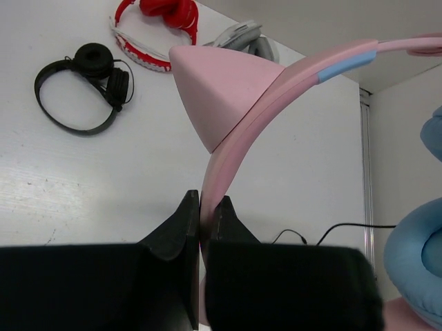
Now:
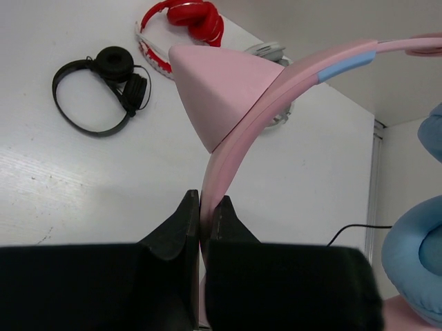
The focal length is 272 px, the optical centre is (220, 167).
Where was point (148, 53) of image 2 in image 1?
[126, 46]
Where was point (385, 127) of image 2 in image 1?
[370, 95]
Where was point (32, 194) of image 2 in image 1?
[31, 199]
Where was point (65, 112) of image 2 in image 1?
[52, 114]
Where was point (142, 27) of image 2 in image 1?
[116, 21]
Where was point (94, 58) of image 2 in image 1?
[72, 57]
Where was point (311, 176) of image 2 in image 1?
[304, 150]
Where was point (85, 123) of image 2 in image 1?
[73, 122]
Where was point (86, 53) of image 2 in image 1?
[64, 53]
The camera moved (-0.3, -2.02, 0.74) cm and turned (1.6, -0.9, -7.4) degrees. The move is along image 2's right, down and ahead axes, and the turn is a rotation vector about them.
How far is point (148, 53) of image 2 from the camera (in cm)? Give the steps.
Same point in image 1: (126, 46)
Lens distortion: small
Corrected for the turn = (126, 46) rotated by (-1.6, 0.9, 7.4) degrees = (147, 45)
Disparity in y = 45 - 53 = -8 px, too small to triangulate
Depth ~ 56.6 cm
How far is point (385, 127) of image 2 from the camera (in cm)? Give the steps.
Same point in image 1: (370, 95)
Lens distortion: small
Corrected for the turn = (370, 95) rotated by (-1.6, 0.9, 7.4) degrees = (382, 123)
Disparity in y = 123 - 127 = -4 px, too small to triangulate
Depth ~ 101.3 cm
